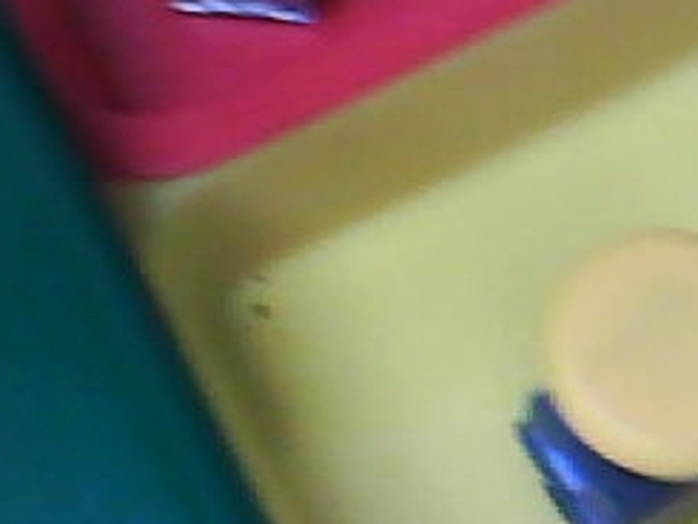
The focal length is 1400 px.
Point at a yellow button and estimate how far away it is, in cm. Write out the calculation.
Location: (673, 346)
Endpoints: (672, 232), (672, 479)
Size in pixels = 479 - 232 = 247 px
Real size ≈ 3.9 cm
Depth = focal length · real size / size in pixels = 1400 · 3.9 / 247 = 22.1 cm
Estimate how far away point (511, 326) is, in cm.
29.6
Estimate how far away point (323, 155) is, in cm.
28.8
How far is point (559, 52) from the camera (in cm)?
29.3
